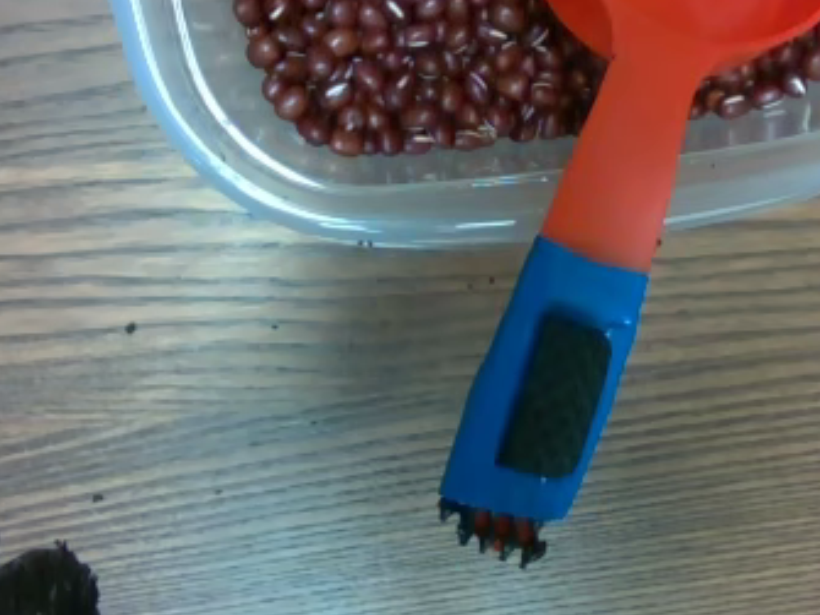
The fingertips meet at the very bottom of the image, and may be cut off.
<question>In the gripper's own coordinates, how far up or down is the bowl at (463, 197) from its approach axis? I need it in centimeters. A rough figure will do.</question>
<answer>3 centimeters up</answer>
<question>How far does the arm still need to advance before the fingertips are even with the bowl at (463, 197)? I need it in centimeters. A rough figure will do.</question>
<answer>7 centimeters</answer>
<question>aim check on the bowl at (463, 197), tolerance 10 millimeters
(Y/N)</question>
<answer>N</answer>
